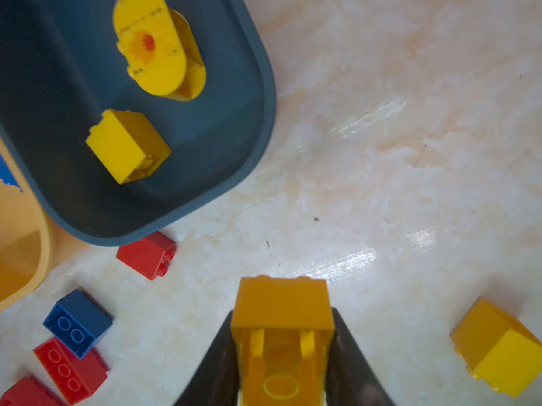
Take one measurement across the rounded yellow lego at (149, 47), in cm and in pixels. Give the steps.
Actual size ≈ 4.7 cm
Opposite edges: (125, 57), (191, 31)
Size in pixels = √((191 - 125)² + (57 - 31)²) = 71 px
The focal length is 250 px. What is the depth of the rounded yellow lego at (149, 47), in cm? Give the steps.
Distance from the camera = focal length · actual size / size in pixels = 250 · 4.7 / 71 = 16.5 cm
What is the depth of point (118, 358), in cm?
25.4
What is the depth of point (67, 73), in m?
0.198
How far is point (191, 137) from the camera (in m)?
0.198
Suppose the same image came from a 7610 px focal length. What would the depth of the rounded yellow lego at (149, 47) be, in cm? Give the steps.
Distance from the camera = focal length · actual size / size in pixels = 7610 · 4.7 / 71 = 503.8 cm
